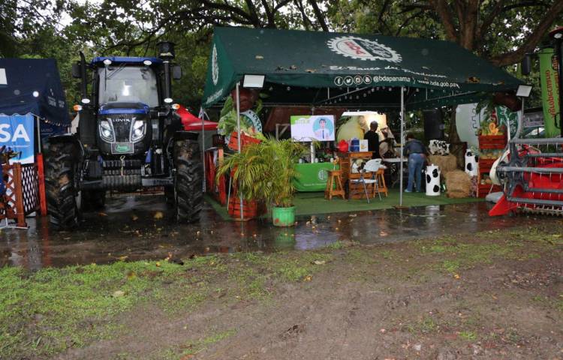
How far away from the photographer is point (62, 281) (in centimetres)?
450

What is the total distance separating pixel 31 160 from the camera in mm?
9852

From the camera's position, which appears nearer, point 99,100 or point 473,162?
point 99,100

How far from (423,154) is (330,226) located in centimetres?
543

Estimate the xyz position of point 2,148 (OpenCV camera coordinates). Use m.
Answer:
(-4.80, -0.54, 7.62)

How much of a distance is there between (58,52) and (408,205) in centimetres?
2571

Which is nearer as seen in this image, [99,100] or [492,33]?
[99,100]

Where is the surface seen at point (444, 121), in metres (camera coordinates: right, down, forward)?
(8.09, -2.92, 21.95)

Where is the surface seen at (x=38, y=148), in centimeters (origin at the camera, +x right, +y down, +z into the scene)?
(-589, -77, 1073)

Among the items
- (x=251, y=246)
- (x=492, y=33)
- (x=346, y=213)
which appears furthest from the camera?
(x=492, y=33)

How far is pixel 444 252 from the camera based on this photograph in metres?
5.39

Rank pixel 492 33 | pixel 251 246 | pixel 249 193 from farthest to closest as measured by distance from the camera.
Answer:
pixel 492 33 → pixel 249 193 → pixel 251 246

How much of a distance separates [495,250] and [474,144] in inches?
400

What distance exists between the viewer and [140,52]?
1959cm

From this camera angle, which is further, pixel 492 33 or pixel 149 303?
pixel 492 33

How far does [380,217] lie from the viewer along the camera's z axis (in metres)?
8.12

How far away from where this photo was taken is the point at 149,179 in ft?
23.7

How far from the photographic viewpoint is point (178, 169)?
23.4 feet

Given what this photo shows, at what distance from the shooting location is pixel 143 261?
5211mm

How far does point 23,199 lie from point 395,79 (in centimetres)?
732

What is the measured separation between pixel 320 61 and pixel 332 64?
0.78ft

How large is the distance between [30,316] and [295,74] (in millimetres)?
5746

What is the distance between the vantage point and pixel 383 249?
18.6ft
